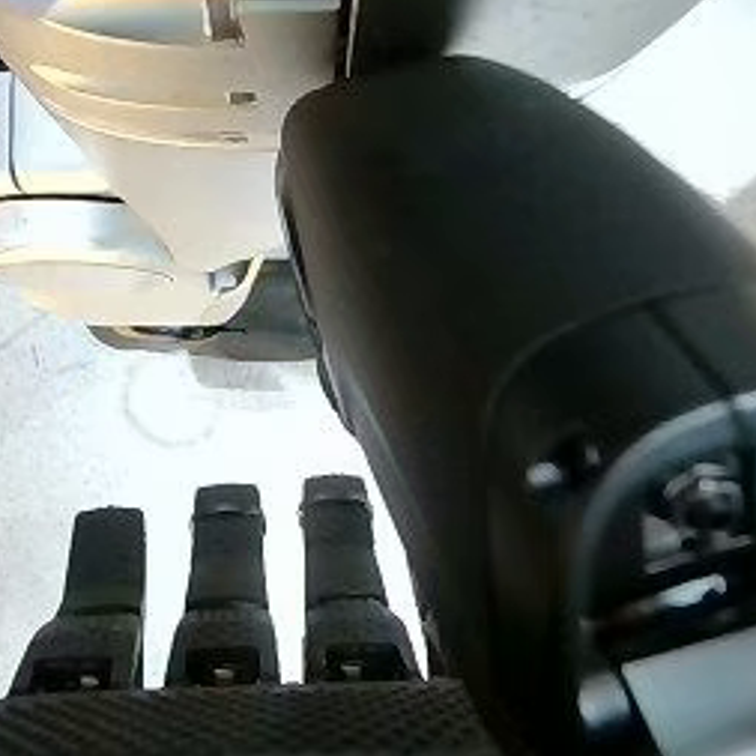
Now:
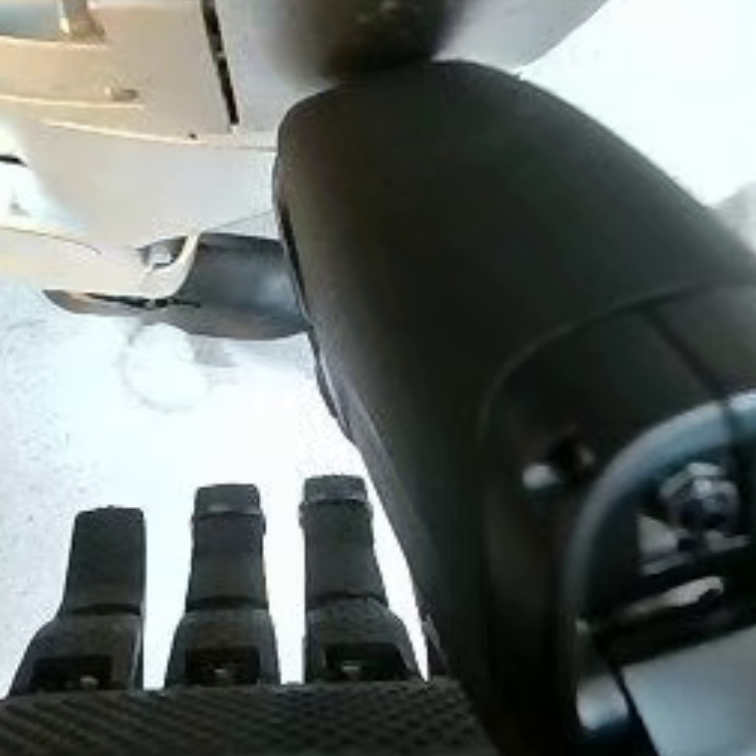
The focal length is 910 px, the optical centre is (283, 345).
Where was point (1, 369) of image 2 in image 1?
[56, 412]
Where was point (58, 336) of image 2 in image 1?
[109, 374]
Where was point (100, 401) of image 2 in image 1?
[155, 435]
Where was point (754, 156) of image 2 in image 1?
out of view
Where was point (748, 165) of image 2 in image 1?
out of view
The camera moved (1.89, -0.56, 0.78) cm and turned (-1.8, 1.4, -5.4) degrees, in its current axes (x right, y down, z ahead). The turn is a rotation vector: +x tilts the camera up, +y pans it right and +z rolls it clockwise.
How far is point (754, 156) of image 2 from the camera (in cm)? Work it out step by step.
Match in image 1: out of view, so can't triangulate
Estimated depth: about 75.7 cm
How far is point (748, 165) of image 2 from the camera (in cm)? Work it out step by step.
Match in image 1: out of view, so can't triangulate
Estimated depth: about 75.7 cm
